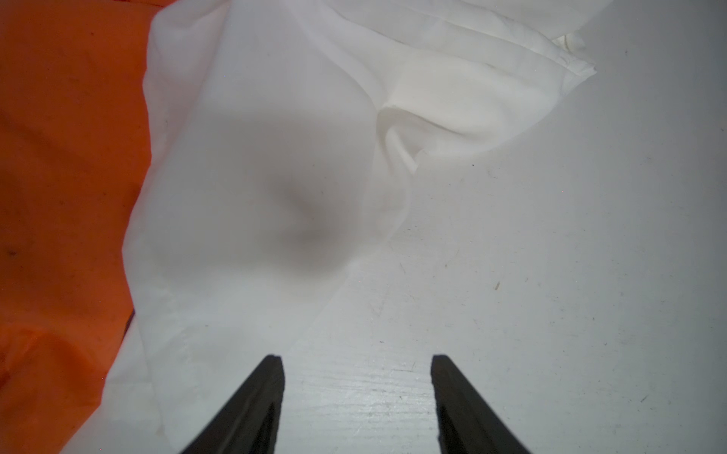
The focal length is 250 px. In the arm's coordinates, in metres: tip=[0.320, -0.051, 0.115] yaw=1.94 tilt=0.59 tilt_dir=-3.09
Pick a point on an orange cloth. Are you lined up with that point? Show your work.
Orange cloth: pixel (60, 157)
Spot straight below the gripper: (333, 305)
Error right in the picture ≈ -0.161 m
Error up in the picture ≈ 0.090 m
Picture right, in the arm's axes = (cos(yaw), sin(yaw)) = (cos(1.94), sin(1.94)) = (-0.361, 0.933)
Picture up, in the arm's axes = (-sin(yaw), cos(yaw)) = (-0.933, -0.361)
Move = error right * picture right + error up * picture up = -0.161 * (-0.361, 0.933) + 0.090 * (-0.933, -0.361) = (-0.026, -0.183) m
Goal = tip + move = (0.320, -0.051) + (-0.026, -0.183) = (0.294, -0.234) m
Length of the move = sqrt((-0.026)^2 + (-0.183)^2) = 0.185 m
Lined up (within 0.02 m)? 0.185 >= 0.02, so no
